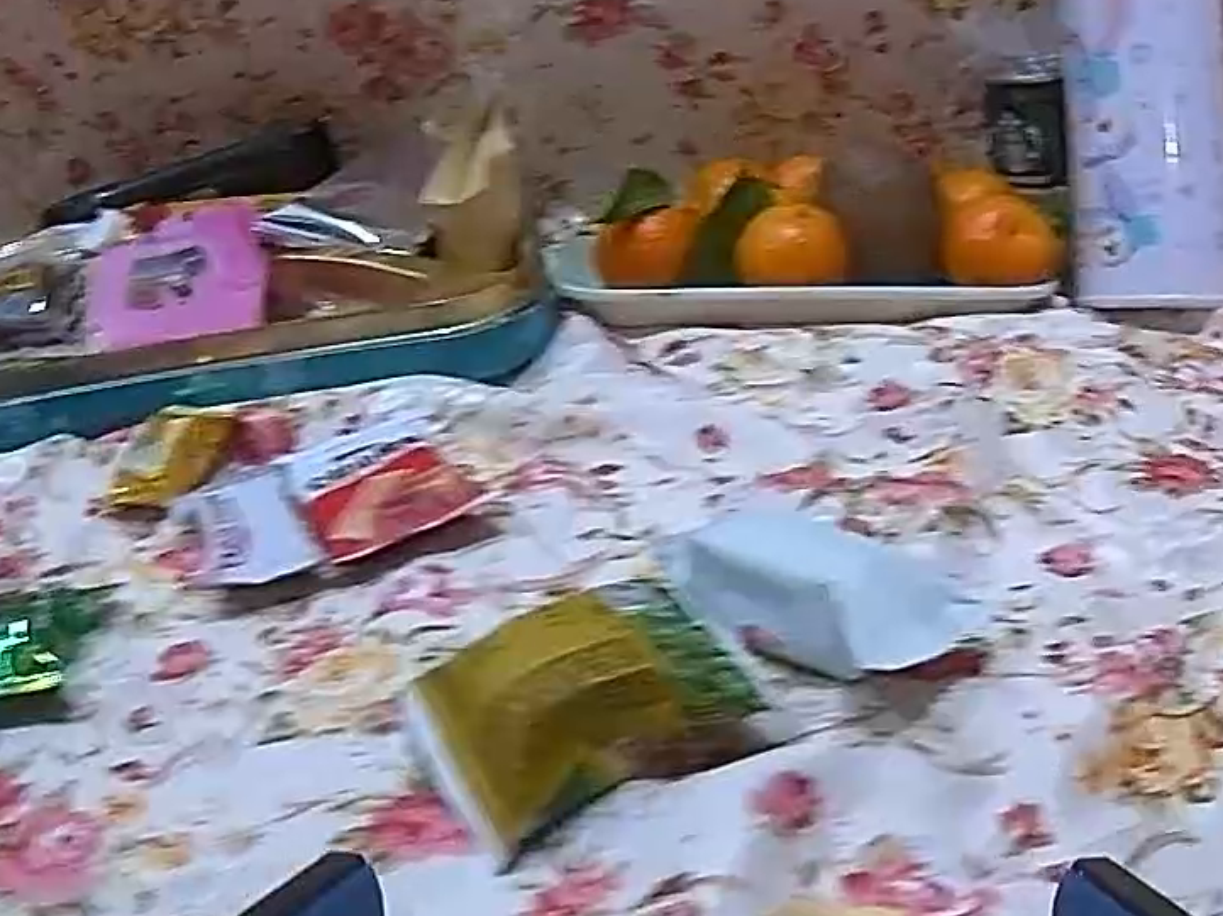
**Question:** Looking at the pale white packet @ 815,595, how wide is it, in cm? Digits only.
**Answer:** 3.2

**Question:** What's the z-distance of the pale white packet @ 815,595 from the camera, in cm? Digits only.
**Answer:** 25.8

